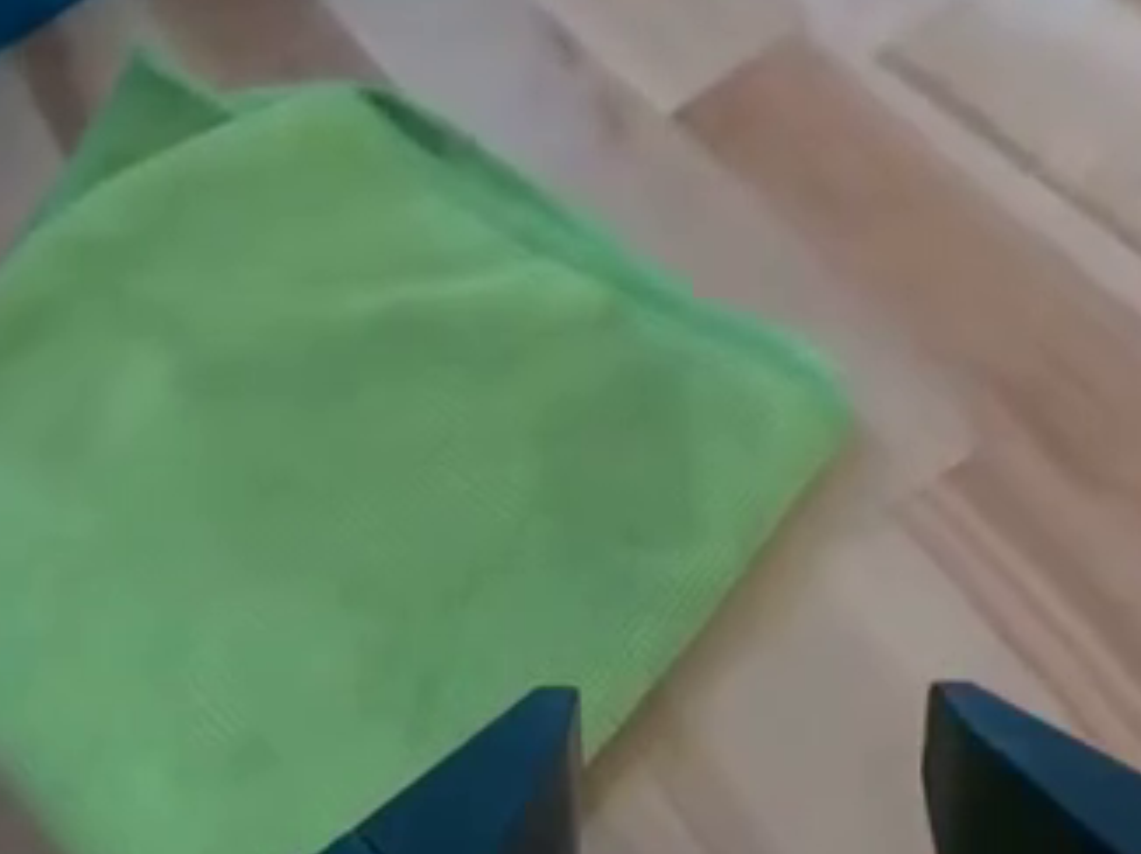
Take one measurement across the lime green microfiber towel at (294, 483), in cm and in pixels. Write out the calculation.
Physical size ~ 15.8 cm
Endpoints: (14, 785), (555, 204)
Size in pixels = sqrt((555 - 14)**2 + (785 - 204)**2) = 794 px
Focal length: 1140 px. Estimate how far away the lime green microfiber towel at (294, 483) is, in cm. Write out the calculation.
Depth = focal length * physical size / size in pixels = 1140 * 15.8 / 794 = 22.7 cm
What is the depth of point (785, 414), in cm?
20.9
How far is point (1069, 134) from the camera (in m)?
0.233
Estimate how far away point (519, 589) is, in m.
0.204
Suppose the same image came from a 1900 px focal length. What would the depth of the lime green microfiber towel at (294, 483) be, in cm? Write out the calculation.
Depth = focal length * physical size / size in pixels = 1900 * 15.8 / 794 = 37.8 cm
